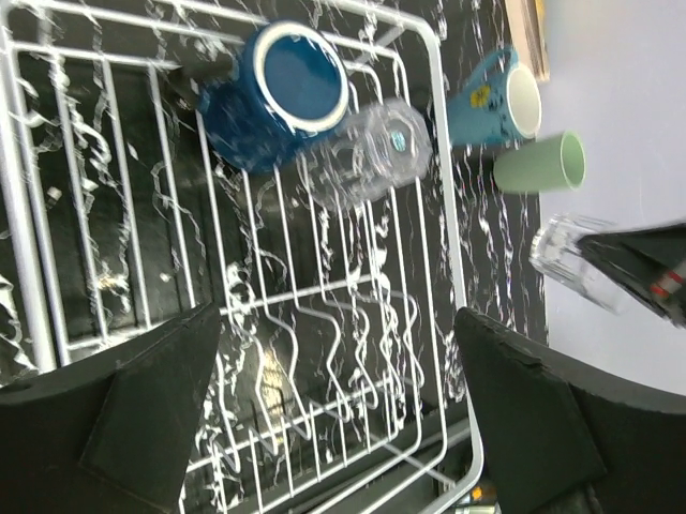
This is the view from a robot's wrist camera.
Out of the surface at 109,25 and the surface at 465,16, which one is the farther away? The surface at 465,16.
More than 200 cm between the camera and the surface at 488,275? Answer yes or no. No.
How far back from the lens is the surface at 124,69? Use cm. 30.2 cm.
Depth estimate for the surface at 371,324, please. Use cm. 45.3 cm.
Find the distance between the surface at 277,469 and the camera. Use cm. 37.3 cm.
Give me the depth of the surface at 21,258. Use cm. 26.1 cm.
